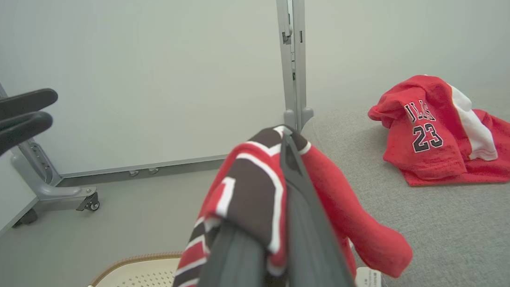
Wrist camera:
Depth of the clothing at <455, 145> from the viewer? Depth: 27.1 cm.
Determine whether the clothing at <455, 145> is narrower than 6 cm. no
